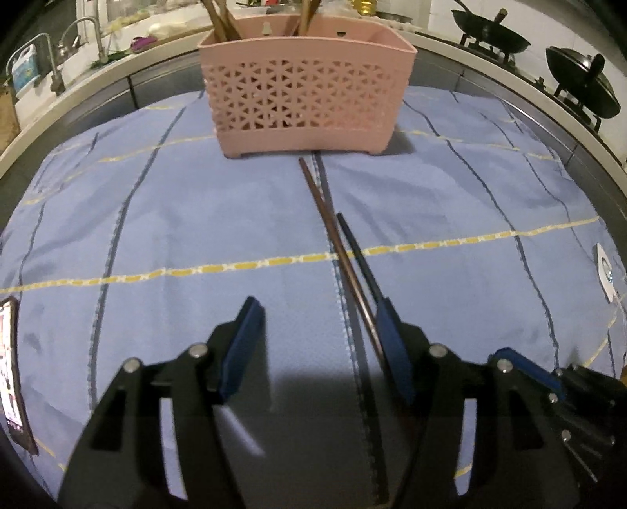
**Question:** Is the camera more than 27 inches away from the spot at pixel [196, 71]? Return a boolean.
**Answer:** false

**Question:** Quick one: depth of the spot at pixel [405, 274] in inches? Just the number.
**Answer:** 5.7

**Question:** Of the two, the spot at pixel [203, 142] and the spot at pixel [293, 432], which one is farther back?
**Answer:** spot at pixel [203, 142]

